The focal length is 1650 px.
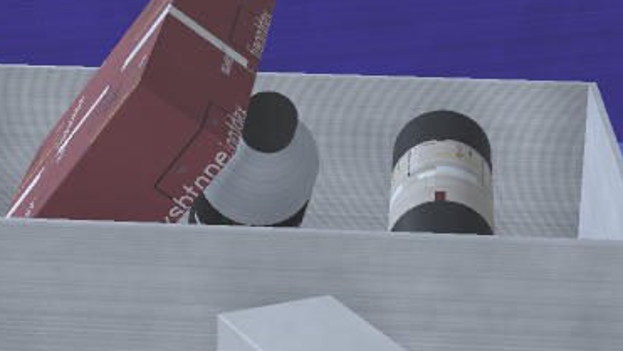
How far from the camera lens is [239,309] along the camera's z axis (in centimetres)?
76.8

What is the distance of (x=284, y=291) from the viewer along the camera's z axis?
0.763 metres

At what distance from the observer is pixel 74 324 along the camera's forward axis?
77.6cm

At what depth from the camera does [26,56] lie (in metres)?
1.344

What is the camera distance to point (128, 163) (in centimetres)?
78.3

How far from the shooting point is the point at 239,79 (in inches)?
32.94

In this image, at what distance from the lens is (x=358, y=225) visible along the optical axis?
106.4 cm

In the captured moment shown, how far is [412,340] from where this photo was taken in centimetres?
76.6
